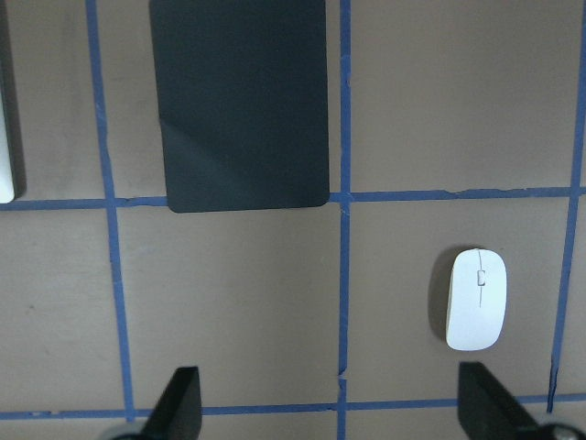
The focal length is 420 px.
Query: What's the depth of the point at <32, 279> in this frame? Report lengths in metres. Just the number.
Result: 0.444
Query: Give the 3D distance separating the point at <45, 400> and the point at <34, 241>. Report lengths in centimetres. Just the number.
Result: 18.4
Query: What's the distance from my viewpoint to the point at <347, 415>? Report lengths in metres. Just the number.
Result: 0.485
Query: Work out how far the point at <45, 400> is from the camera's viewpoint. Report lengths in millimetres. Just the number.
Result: 472
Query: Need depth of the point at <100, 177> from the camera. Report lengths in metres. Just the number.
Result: 0.426
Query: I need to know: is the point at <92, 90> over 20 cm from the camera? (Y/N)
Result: Y.
